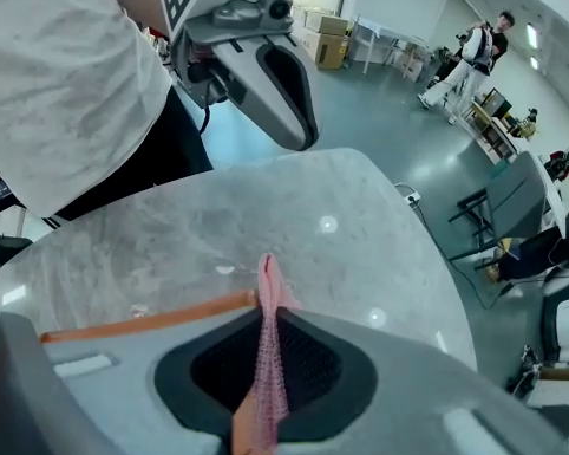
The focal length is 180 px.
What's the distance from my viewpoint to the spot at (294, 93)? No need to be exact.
Around 14 centimetres.
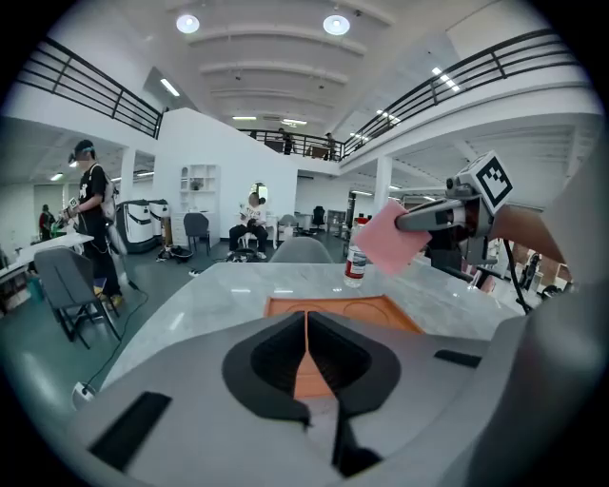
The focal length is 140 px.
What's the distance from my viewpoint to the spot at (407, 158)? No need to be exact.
Around 294 centimetres.
